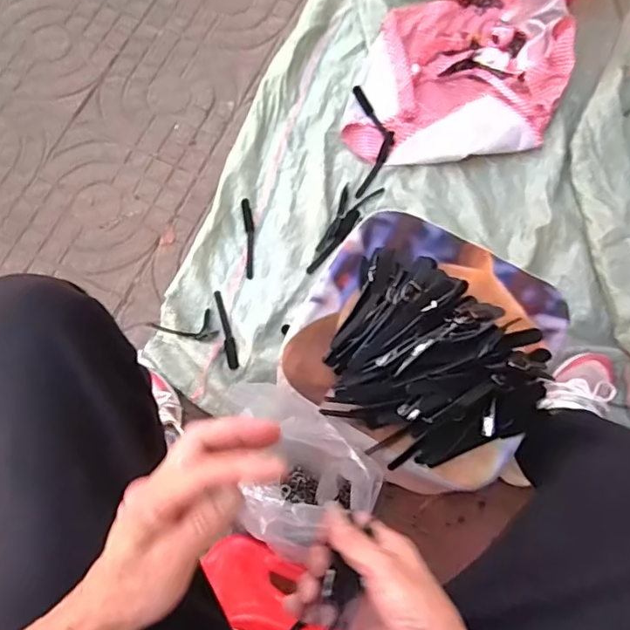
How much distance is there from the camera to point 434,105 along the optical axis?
100.8 cm

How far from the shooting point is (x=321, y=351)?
0.583 metres

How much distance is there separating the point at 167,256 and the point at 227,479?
66.3 centimetres

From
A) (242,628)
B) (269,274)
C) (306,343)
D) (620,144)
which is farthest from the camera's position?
(620,144)

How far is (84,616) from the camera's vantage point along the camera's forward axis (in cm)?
27.8

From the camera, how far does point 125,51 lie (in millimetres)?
1030

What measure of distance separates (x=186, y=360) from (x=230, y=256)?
19.0 centimetres

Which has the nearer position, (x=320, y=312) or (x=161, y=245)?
(x=320, y=312)

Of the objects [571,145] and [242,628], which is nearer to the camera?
[242,628]

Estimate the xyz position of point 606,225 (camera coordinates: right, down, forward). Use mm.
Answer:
(474, -145, 925)

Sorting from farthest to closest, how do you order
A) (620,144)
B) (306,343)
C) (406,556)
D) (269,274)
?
(620,144) > (269,274) > (306,343) > (406,556)

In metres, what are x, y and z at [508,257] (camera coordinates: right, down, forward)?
(0.319, -0.094, 0.926)

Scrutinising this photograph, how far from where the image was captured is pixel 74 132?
952mm

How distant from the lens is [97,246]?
0.882 meters

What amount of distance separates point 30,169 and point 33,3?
15.06 inches

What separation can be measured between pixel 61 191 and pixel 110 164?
96mm

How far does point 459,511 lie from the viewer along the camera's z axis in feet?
2.614

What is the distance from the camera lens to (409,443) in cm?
55.2

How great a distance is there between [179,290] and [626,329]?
69.3cm

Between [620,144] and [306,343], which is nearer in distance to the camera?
[306,343]

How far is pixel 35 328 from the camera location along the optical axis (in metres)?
0.349

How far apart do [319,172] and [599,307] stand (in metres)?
0.507

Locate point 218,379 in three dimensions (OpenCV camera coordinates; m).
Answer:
(-0.144, 0.095, 0.787)
